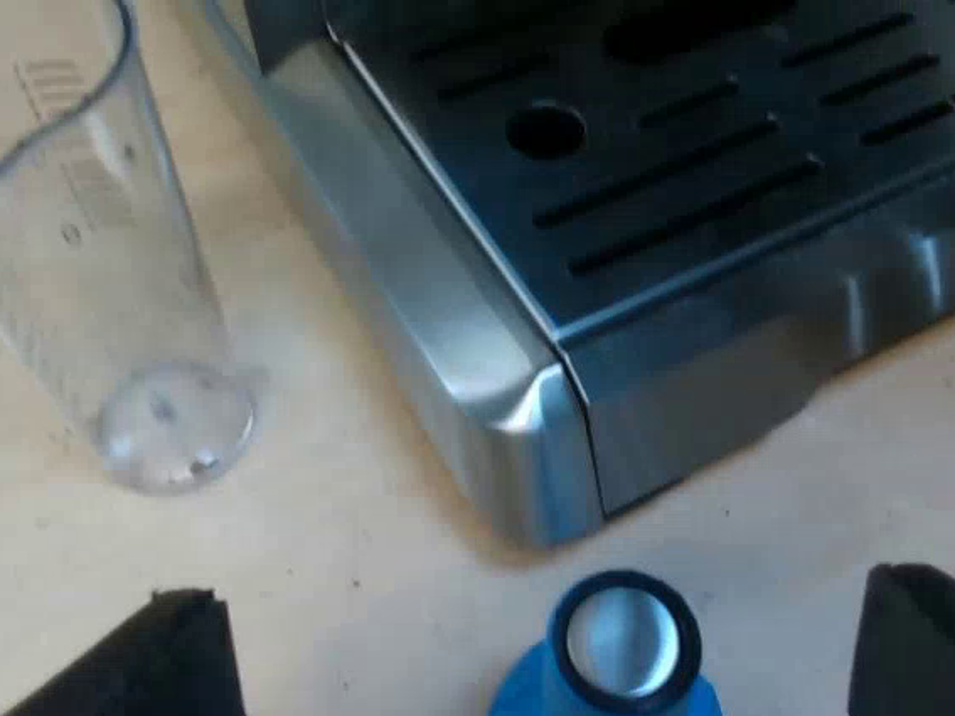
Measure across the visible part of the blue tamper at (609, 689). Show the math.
Real span ≈ 4.5 cm
Edge pixels: (499, 689), (713, 689)
Span in the image = 713 − 499 = 214 px
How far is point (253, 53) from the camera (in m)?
0.262
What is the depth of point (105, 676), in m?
0.094
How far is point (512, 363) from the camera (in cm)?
20.9
